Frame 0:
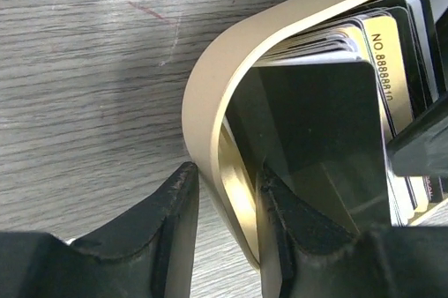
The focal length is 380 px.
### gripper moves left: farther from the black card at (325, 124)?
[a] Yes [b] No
[a] Yes

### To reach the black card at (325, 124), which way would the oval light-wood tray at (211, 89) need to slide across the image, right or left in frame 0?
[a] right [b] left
[a] right

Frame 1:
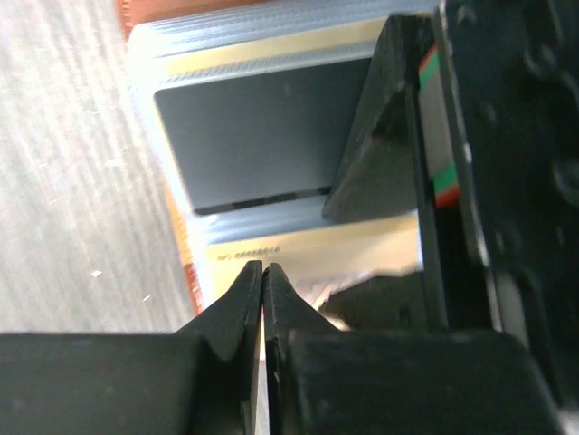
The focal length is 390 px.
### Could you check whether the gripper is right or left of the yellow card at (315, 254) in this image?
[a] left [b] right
[a] left

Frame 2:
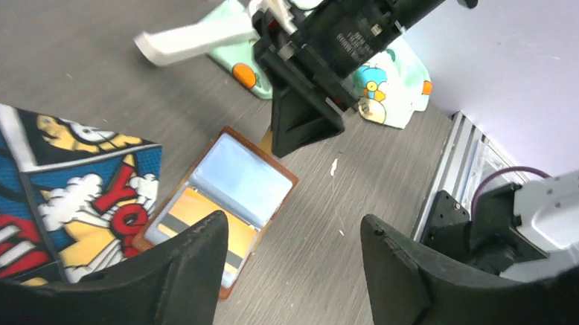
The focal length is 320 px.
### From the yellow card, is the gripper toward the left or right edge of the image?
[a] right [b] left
[a] right

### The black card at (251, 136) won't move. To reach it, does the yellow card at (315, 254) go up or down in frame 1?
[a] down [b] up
[b] up

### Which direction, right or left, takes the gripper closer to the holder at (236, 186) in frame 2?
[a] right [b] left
[b] left

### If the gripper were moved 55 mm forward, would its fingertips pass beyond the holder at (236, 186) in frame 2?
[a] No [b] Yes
[a] No

